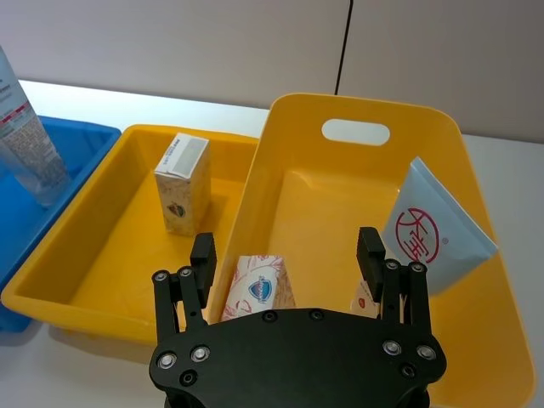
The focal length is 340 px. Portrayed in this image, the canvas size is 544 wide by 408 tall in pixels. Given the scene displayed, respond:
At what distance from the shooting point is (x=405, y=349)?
0.10 m

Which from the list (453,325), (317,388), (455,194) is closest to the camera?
(317,388)

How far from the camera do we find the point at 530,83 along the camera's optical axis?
0.44 metres

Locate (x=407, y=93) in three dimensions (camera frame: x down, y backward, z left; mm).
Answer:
(-162, -495, -200)

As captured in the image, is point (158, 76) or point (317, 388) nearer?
point (317, 388)

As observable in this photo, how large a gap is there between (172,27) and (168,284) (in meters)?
0.46

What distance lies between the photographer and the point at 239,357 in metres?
0.10

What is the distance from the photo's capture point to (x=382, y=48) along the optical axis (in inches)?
17.97

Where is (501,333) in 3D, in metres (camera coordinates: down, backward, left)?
(0.092, -0.232, -0.160)

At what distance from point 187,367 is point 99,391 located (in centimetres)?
24.6

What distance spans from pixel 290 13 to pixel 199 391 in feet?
1.53

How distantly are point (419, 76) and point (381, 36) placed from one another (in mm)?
83

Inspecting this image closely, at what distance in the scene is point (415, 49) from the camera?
1.468 ft

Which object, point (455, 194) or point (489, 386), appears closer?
point (489, 386)

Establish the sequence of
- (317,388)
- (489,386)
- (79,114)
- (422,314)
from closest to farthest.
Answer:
(317,388), (422,314), (489,386), (79,114)

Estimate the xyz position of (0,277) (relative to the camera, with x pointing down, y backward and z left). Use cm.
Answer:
(6.2, -27.4, 22.6)

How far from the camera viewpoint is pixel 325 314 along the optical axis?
0.12 meters

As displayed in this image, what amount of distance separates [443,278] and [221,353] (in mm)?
164

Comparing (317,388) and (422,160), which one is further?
(422,160)

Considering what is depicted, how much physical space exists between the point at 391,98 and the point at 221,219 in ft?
1.04

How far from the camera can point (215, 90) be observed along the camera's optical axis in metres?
0.56

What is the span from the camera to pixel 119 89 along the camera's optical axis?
592mm

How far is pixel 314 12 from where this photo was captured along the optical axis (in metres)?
0.44
